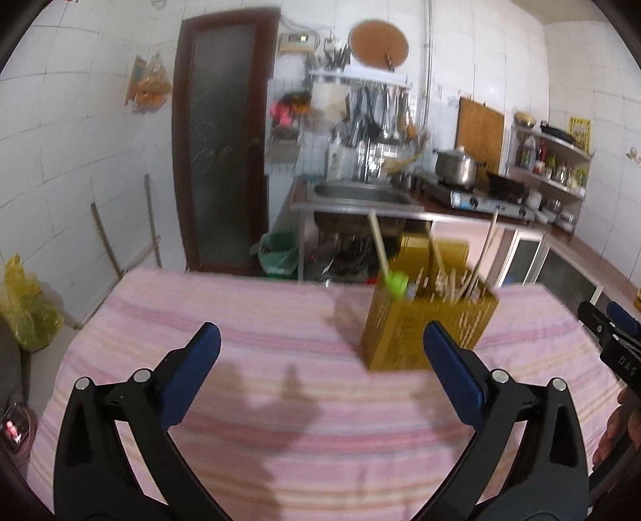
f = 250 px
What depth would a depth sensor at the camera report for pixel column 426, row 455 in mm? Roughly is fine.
The distance from the camera to pixel column 426, row 455 is 189 mm.

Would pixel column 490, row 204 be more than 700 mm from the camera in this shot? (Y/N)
Y.

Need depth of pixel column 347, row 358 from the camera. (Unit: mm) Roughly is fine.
The z-distance from the camera to pixel column 347, row 358 is 323 mm.

